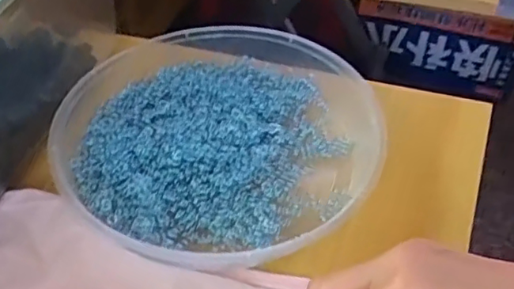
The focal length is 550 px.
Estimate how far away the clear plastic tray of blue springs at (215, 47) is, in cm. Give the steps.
Opposite edges: (47, 147), (385, 147)
Physical size ≈ 25.1 cm
Apparent size = 385 − 47 = 338 px
Distance = focal length × physical size / apparent size = 550 × 25.1 / 338 = 40.8 cm
